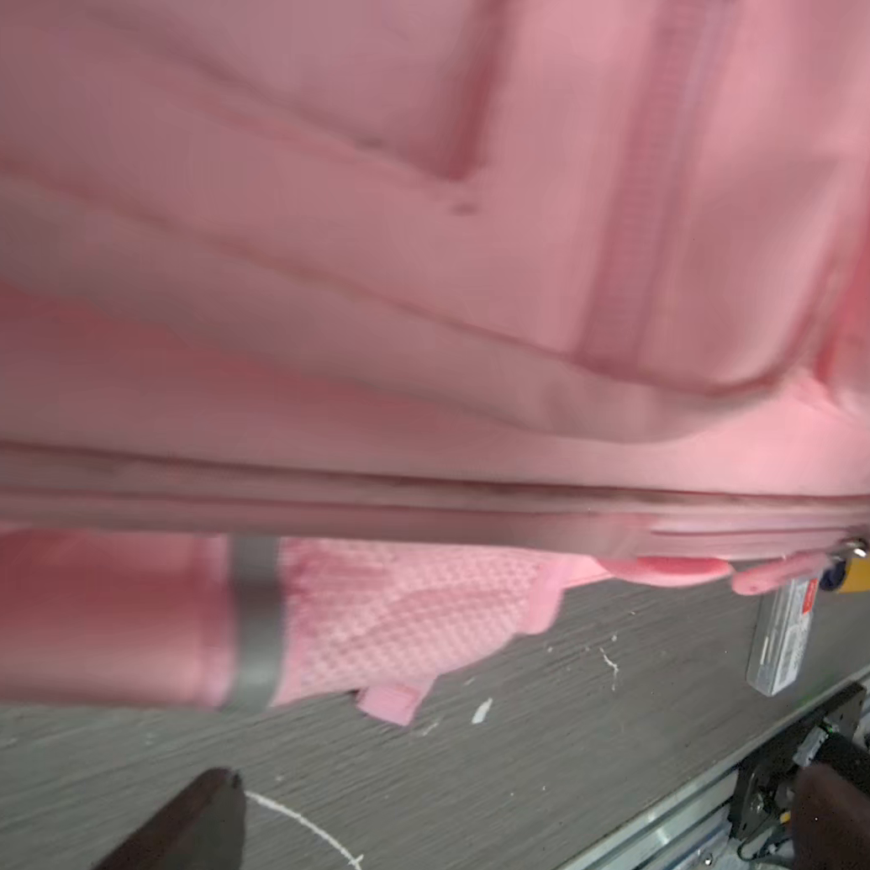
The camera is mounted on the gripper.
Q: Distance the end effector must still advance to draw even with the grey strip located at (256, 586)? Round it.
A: approximately 2 cm
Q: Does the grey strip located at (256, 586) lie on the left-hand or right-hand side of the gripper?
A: left
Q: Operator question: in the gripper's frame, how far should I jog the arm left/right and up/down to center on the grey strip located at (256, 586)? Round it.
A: 4 cm left / 3 cm up
